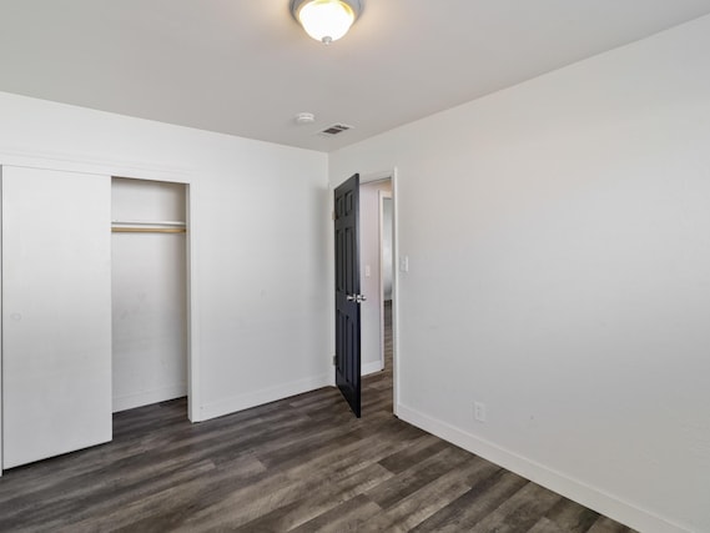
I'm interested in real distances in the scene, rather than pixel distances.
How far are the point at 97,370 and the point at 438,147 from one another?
3045mm

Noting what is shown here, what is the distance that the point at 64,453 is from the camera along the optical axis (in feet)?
8.66

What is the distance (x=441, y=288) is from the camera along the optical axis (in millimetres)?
2981

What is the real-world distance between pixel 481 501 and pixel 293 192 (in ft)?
9.65

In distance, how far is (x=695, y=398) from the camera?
187 cm

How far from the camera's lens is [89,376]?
2.74 metres

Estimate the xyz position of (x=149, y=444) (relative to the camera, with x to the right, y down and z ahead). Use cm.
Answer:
(-154, 133, 282)

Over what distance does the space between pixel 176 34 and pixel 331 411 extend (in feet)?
9.79

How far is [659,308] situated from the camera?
6.46 feet

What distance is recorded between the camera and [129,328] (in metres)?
3.49

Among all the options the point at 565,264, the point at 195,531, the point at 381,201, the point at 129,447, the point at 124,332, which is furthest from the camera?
the point at 381,201

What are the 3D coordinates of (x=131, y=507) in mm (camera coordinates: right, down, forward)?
(-1251, 1348, 2110)

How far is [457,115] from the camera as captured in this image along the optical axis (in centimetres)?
283

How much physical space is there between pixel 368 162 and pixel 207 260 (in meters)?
1.69

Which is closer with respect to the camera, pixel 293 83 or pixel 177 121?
pixel 293 83

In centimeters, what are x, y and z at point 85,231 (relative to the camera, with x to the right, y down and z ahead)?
(-195, -25, 271)

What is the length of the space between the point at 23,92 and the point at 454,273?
3159mm

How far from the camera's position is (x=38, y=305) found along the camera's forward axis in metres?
2.55

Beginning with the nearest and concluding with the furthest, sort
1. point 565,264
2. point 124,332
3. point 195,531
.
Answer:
point 195,531 → point 565,264 → point 124,332

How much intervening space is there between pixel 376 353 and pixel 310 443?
1874 millimetres

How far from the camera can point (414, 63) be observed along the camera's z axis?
2.17 metres

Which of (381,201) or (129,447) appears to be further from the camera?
(381,201)

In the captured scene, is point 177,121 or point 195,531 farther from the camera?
point 177,121
